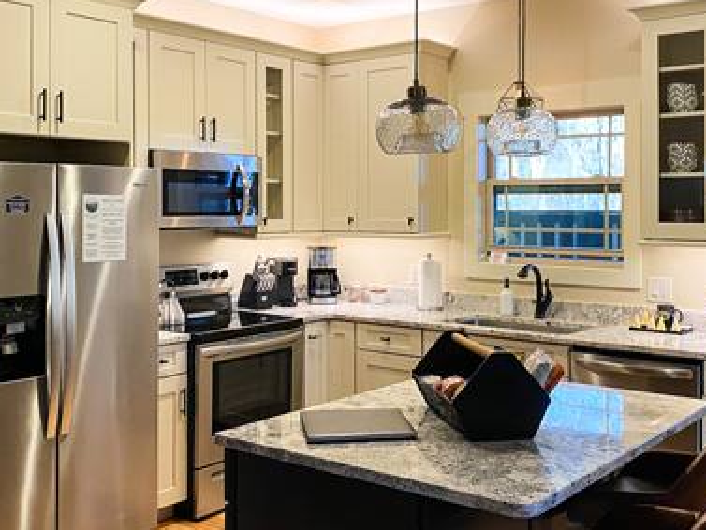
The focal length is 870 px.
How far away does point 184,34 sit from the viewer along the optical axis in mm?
4351

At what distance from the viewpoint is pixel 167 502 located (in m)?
4.11

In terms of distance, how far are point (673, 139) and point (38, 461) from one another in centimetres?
306

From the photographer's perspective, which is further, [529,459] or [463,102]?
[463,102]

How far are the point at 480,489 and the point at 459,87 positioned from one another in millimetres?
3533

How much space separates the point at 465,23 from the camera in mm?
4994

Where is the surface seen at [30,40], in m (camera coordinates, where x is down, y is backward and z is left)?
(-0.90, -3.43, 1.29)

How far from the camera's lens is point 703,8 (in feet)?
12.5

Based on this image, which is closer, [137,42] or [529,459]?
[529,459]

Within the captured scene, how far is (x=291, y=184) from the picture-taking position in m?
5.06

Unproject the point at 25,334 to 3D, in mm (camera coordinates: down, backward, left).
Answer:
(258, -3304, 1232)

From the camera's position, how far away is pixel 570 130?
15.2ft

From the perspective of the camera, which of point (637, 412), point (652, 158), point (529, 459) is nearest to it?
point (529, 459)

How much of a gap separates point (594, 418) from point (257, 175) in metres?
2.70

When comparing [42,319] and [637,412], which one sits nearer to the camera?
[637,412]

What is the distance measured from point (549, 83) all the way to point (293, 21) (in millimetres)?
1789

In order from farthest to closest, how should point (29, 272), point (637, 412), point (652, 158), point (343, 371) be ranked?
point (343, 371) > point (652, 158) > point (29, 272) > point (637, 412)

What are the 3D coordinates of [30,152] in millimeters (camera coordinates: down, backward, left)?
(-525, -4030, 1499)

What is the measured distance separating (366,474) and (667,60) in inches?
111

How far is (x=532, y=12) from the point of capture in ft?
15.4

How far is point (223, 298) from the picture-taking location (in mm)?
4939

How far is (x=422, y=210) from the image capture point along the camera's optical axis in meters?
4.84

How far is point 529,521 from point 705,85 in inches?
92.2
